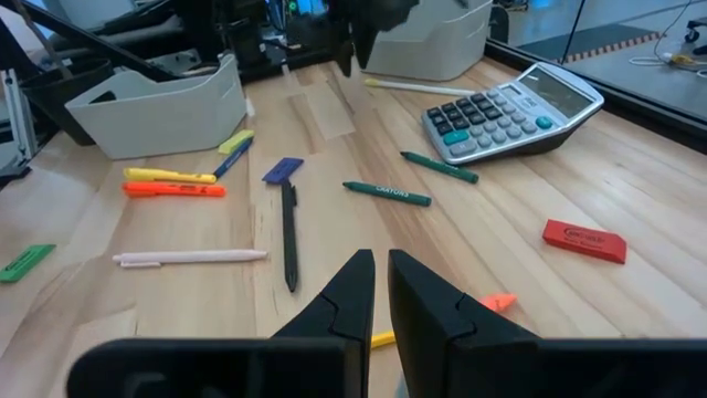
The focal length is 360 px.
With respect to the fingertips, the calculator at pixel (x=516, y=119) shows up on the right side of the frame.
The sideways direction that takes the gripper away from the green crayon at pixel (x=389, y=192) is left.
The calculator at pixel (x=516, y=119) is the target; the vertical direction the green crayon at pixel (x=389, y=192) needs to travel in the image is up.
